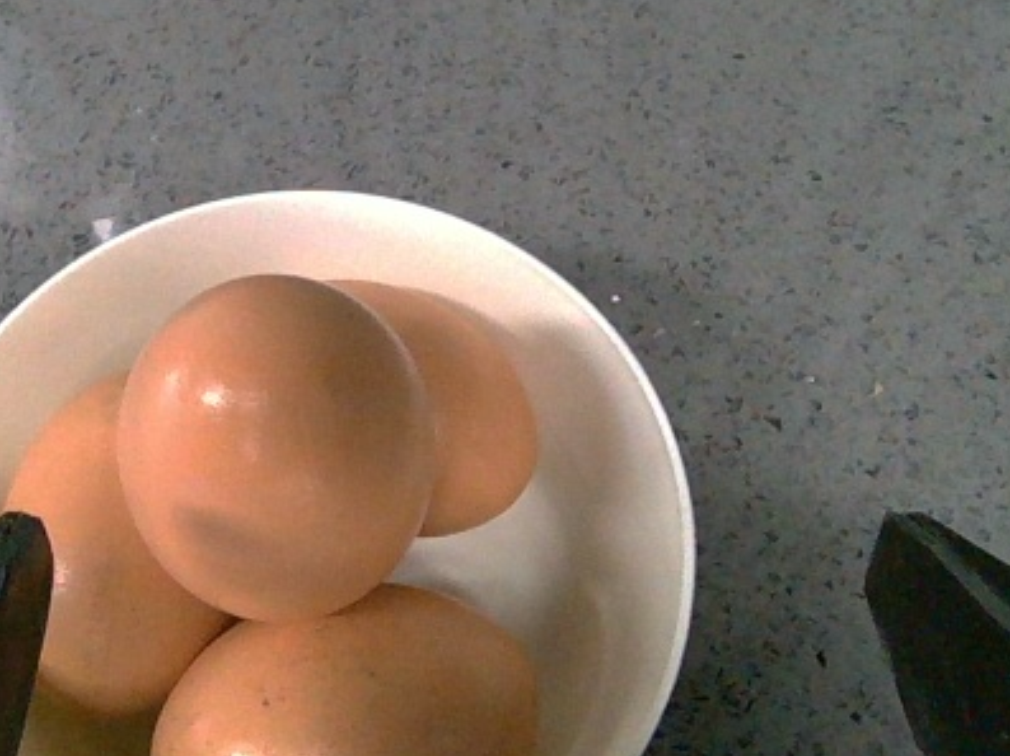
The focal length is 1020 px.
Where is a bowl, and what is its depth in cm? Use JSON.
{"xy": [583, 568], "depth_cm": 16.7}
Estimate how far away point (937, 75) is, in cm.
25.8
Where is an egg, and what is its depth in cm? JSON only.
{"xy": [278, 423], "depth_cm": 11.8}
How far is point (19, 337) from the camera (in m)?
0.168
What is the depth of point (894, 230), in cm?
23.1
